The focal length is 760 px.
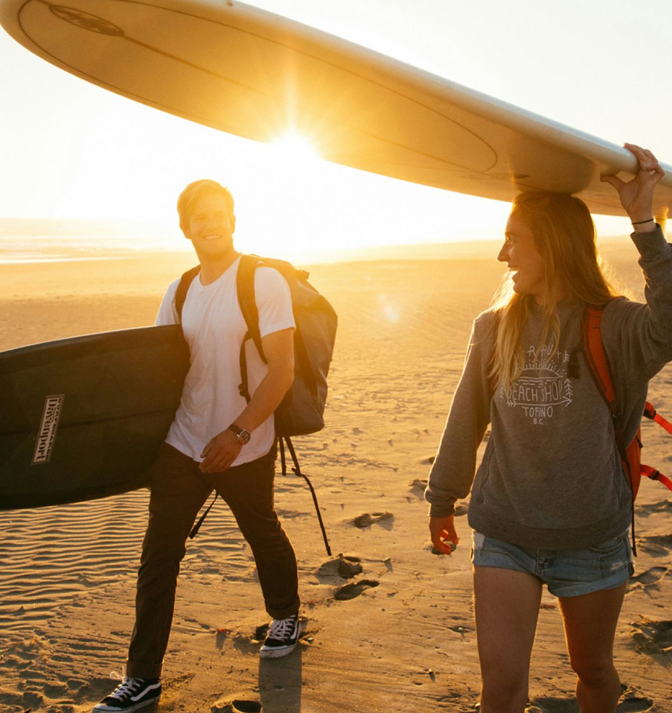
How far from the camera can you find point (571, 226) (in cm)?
229

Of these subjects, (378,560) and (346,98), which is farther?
(378,560)

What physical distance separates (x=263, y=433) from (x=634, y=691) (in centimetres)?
187

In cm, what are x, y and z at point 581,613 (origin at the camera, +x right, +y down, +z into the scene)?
(69, 72, 213)

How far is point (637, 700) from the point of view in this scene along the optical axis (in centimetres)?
309

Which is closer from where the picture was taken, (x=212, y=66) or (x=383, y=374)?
(x=212, y=66)

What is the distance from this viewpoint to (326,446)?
7374 millimetres

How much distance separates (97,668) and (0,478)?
104cm

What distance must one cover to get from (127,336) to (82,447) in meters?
0.49

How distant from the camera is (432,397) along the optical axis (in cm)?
944

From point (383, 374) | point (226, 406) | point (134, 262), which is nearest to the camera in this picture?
point (226, 406)

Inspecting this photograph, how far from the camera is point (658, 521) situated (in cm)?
502

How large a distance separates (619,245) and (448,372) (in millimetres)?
40684

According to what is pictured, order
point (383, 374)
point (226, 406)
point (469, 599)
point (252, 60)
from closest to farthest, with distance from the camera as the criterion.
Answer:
1. point (252, 60)
2. point (226, 406)
3. point (469, 599)
4. point (383, 374)

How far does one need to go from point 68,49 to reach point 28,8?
28 centimetres

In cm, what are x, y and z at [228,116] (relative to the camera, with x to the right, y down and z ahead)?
(-39, -86, 272)

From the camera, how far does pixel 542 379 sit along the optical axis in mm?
2174

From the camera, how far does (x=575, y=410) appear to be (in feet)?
6.99

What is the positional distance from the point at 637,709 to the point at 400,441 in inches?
177

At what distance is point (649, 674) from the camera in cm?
327

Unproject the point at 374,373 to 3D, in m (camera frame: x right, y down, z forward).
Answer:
(0.56, 0.24, 11.07)

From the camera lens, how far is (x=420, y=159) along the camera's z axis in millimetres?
2752
